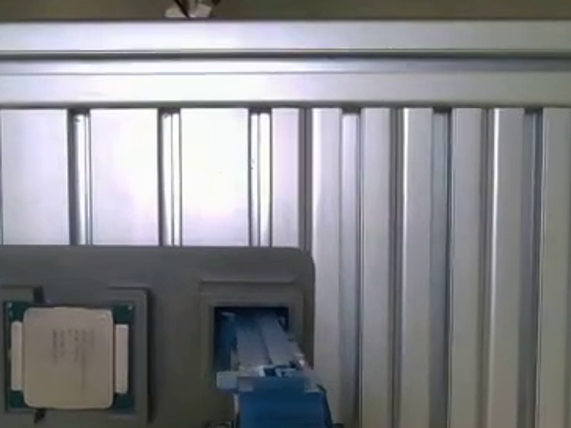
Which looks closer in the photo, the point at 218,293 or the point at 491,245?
the point at 218,293

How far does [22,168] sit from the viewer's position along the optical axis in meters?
0.261

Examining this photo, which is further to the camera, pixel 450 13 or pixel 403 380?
pixel 450 13

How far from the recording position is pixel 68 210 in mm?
262

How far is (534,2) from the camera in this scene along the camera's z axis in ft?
3.746

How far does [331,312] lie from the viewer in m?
0.273

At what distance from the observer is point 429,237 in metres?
0.278

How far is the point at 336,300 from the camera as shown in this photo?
0.898ft

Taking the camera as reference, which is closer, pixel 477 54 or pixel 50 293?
pixel 50 293

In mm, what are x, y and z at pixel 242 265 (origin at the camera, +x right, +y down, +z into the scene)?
(-19, 22, 263)

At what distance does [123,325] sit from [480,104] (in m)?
0.181

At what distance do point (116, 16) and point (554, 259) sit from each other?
3.187ft

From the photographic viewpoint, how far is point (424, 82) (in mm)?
279

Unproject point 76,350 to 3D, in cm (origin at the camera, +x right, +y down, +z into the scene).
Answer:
(-8.6, 5.6, 24.3)

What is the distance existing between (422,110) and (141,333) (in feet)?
0.508

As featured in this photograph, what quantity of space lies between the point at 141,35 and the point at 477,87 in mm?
148

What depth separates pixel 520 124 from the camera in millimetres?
283
